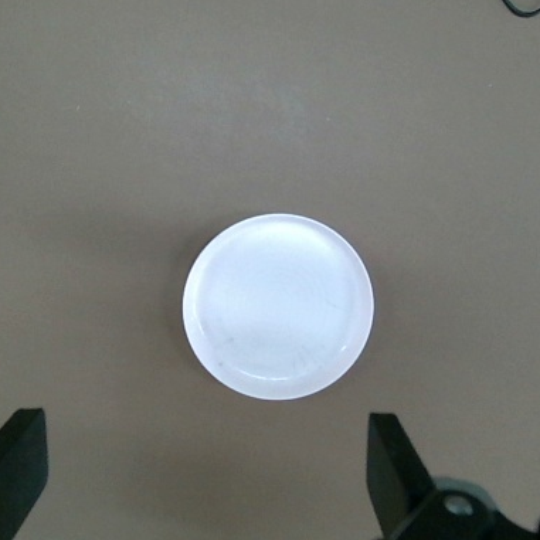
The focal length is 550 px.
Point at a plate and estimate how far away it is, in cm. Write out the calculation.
Pixel: (278, 298)
Endpoints: (183, 306), (373, 306)
Size in the image = 373 - 183 = 190 px
Physical size: about 18.5 cm
Depth = focal length * physical size / size in the image = 550 * 18.5 / 190 = 53.6 cm
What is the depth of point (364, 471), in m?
0.569
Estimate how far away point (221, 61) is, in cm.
52.4
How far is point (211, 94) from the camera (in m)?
0.527
